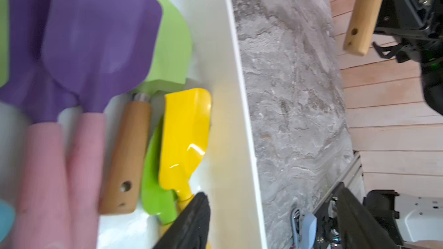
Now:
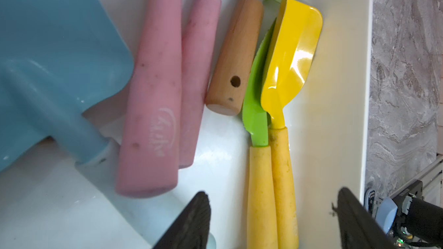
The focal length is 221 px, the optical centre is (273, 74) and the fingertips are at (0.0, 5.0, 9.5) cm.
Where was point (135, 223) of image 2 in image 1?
out of view
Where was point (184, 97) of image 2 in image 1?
[73, 219]
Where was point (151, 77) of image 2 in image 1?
[34, 220]
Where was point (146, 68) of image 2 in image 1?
[28, 213]
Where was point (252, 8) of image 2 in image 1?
[138, 111]
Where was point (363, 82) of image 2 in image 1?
[247, 143]
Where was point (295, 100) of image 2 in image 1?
[200, 167]
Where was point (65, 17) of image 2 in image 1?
out of view
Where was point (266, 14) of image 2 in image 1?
[157, 107]
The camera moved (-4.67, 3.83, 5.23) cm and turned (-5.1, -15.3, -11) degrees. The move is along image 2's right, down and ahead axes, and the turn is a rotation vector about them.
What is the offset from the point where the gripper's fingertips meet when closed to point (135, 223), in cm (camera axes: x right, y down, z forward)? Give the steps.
Match in image 1: out of view, so can't triangulate
Estimated depth ≈ 10.5 cm
Right of the camera ≈ -6.6 cm
Down from the camera ≈ 6.6 cm
From the fingertips = (right, down, depth) - fingertips = (-6.6, 6.6, 10.5) - (0.0, 5.0, 9.5) = (-6.6, 1.6, 1.0) cm
Between the fingers? no
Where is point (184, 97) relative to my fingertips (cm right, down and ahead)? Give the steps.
Match in image 1: (73, 219)
Lens distortion: small, but non-square pixels can throw off triangulation
Estimated depth ≈ 12.5 cm
Right of the camera = (x - centre x) × depth / focal length = (184 - 273) × 12.5 / 221 = -5.0 cm
Down from the camera = (y - centre y) × depth / focal length = (97 - 74) × 12.5 / 221 = 1.3 cm
From the fingertips = (right, down, depth) - fingertips = (-5.0, 1.3, 12.5) - (0.0, 5.0, 9.5) = (-5.0, -3.7, 3.0) cm
Between the fingers? no
